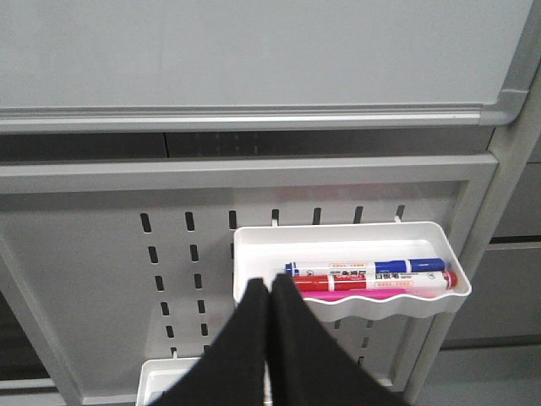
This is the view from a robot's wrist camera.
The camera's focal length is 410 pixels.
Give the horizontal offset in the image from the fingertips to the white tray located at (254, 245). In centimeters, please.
left 1.5
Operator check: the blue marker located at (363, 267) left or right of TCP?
right
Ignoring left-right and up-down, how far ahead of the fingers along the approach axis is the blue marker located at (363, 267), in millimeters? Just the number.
222
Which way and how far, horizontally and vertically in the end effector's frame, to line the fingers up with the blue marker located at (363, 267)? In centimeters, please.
right 8.2, then down 12.0
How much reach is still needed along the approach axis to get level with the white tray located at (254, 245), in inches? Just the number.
9.7
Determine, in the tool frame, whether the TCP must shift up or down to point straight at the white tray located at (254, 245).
down
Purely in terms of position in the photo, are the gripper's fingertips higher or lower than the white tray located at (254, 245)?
lower
